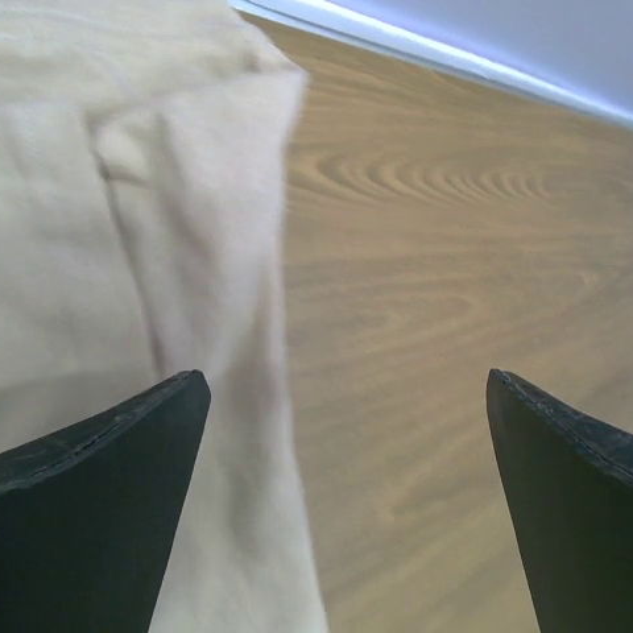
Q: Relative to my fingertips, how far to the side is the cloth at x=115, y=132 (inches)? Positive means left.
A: 3.2
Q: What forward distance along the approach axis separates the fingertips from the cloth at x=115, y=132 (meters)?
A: 0.081
